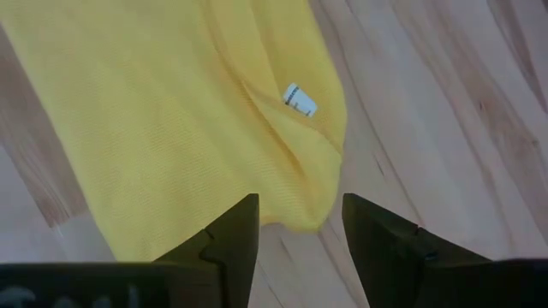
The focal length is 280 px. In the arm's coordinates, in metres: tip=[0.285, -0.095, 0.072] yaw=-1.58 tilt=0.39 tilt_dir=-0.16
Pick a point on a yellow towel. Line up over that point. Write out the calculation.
Yellow towel: pixel (163, 75)
Spot straight below the gripper: (284, 187)
Offset right in the image ≈ -0.079 m
Offset up in the image ≈ 0.072 m
Image right, in the arm's axes = (cos(yaw), sin(yaw)) = (cos(-1.58), sin(-1.58)) = (-0.009, -1.000)
Image up, in the arm's axes = (-sin(yaw), cos(yaw)) = (1.000, -0.009)
Move = offset right · image right + offset up · image up = -0.079 · (-0.009, -1.000) + 0.072 · (1.000, -0.009) = (0.073, 0.078) m
Target = tip + move = (0.285, -0.095) + (0.073, 0.078) = (0.358, -0.017) m
Length of the move = √(0.073² + 0.078²) = 0.107 m
Lined up to begin with (within 0.02 m)? 0.107 ≥ 0.02, so no
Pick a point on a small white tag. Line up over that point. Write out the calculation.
Small white tag: pixel (297, 99)
Spot straight below the gripper: (284, 187)
Offset right in the image ≈ 0.008 m
Offset up in the image ≈ 0.056 m
Image right, in the arm's axes = (cos(yaw), sin(yaw)) = (cos(-1.58), sin(-1.58)) = (-0.009, -1.000)
Image up, in the arm's axes = (-sin(yaw), cos(yaw)) = (1.000, -0.009)
Move = offset right · image right + offset up · image up = 0.008 · (-0.009, -1.000) + 0.056 · (1.000, -0.009) = (0.056, -0.009) m
Target = tip + move = (0.285, -0.095) + (0.056, -0.009) = (0.341, -0.104) m
Length of the move = √(0.056² + (-0.009)²) = 0.057 m
Lined up to begin with (within 0.02 m)? 0.057 ≥ 0.02, so no
